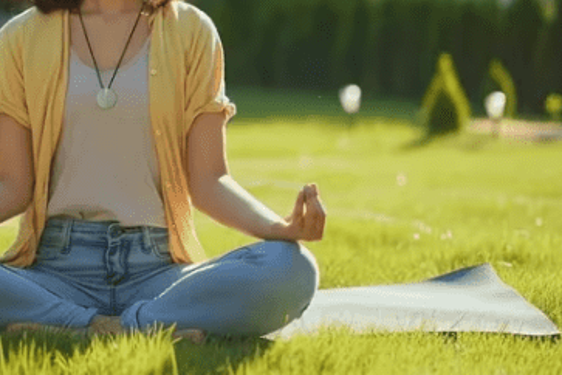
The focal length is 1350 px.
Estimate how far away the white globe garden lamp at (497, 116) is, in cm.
712.9
